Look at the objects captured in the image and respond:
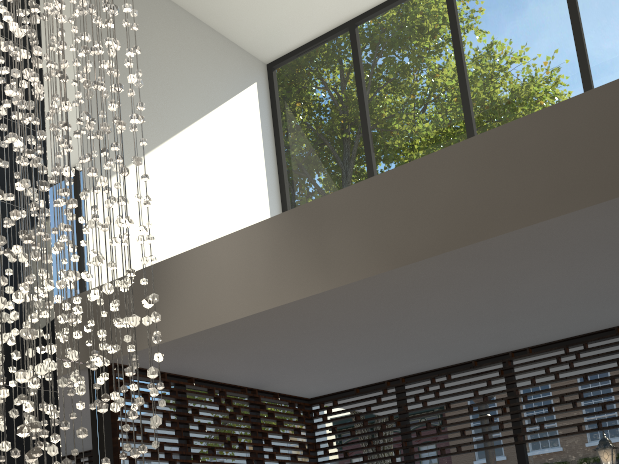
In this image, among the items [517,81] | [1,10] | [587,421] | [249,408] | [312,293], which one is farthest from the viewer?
[517,81]

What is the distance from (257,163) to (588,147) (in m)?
4.10

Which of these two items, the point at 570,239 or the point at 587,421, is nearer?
the point at 570,239

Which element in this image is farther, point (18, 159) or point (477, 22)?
point (477, 22)

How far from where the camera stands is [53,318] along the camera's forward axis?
16.8ft

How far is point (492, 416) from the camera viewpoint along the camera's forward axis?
19.9ft

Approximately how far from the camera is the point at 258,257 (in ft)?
15.5

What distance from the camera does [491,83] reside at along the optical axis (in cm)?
691

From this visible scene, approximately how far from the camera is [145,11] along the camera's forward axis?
6916 mm

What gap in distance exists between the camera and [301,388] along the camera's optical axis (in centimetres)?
658

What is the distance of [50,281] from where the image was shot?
3.10 metres

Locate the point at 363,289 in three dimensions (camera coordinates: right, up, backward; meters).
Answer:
(0.27, -0.30, -4.47)

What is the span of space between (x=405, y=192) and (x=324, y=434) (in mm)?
3099

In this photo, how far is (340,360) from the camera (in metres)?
5.86

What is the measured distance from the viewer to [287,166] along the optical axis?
7845mm

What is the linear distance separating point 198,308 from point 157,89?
2.43 metres

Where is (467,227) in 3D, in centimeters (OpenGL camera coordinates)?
(72, 1, -407)

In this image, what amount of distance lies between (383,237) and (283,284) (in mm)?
616

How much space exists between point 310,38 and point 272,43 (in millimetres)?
333

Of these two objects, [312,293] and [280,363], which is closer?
[312,293]

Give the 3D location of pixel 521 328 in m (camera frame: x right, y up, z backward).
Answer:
(1.34, -0.62, -5.57)

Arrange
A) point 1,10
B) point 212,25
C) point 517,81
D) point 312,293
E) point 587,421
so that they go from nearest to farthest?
point 1,10
point 312,293
point 587,421
point 517,81
point 212,25

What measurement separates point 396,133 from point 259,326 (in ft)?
9.49
